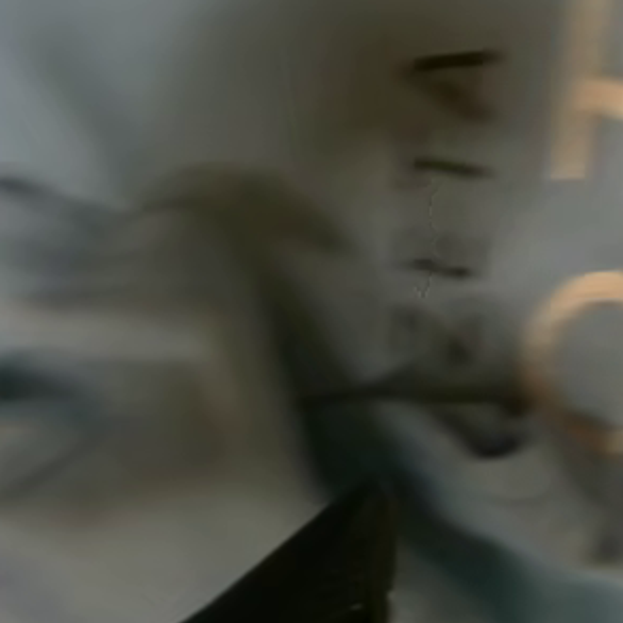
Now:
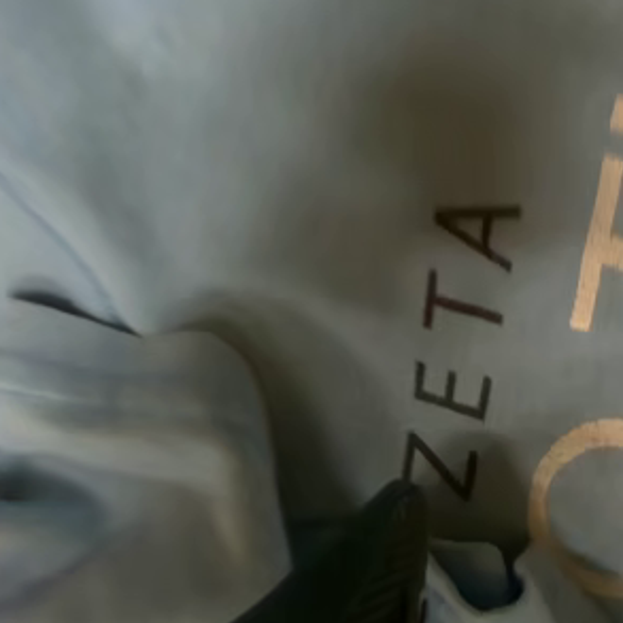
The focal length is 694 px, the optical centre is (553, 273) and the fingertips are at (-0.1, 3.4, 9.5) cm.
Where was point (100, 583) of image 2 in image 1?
[101, 464]
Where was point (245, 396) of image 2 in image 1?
[232, 270]
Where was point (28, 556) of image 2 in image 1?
[30, 444]
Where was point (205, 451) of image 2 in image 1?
[197, 326]
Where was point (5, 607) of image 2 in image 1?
[12, 492]
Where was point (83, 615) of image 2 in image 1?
[88, 491]
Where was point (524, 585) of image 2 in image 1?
[530, 441]
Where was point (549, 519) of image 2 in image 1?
[548, 376]
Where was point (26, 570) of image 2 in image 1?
[31, 453]
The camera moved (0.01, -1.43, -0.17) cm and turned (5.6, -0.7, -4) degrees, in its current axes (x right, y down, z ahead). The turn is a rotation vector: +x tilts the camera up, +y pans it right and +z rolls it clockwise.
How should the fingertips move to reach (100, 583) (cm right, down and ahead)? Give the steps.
Match in image 1: (101, 464)
Lens distortion: small
Corrected for the turn = (101, 464) rotated by (-5.6, 0.7, 4) degrees = (85, 504)
Disparity in y = 504 − 583 = -79 px
Pixels from centre = 504 − 273 = 231 px
Depth = (focal length × move down − pixels from centre × move ahead) ÷ disparity = (694 × (-1.43) − 231 × (-0.17)) ÷ (-79) = (-992.42 − (-39.27)) ÷ (-79) = -953.15 ÷ (-79) = 12.1 cm
Right of the camera = (x − centre x) × depth ÷ focal length = (100 − 553) × 12.1 ÷ 694 = -7.9 cm
Down from the camera = (y − centre y) × depth ÷ focal length = (583 − 273) × 12.1 ÷ 694 = 5.4 cm
Offset = (right, down, depth) − fingertips = (-7.9, 5.4, 12.1) − (-0.1, 3.4, 9.5) = (-7.8, 2.0, 2.6) cm
Is that point where the fingertips would close? no
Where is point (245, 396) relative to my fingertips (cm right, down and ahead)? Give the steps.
Match in image 1: (232, 270)
Lens distortion: small
Corrected for the turn = (232, 270) rotated by (-5.6, 0.7, 4) degrees = (240, 316)
Disparity in y = 316 − 396 = -80 px
Pixels from centre = 316 − 273 = 43 px
Depth = (focal length × move down − pixels from centre × move ahead) ÷ disparity = (694 × (-1.43) − 43 × (-0.17)) ÷ (-80) = (-992.42 − (-7.31)) ÷ (-80) = -985.11 ÷ (-80) = 12.3 cm
Right of the camera = (x − centre x) × depth ÷ focal length = (245 − 553) × 12.3 ÷ 694 = -5.5 cm
Down from the camera = (y − centre y) × depth ÷ focal length = (396 − 273) × 12.3 ÷ 694 = 2.2 cm
Offset = (right, down, depth) − fingertips = (-5.5, 2.2, 12.3) − (-0.1, 3.4, 9.5) = (-5.4, -1.2, 2.8) cm
Is that point where the fingertips would close? no
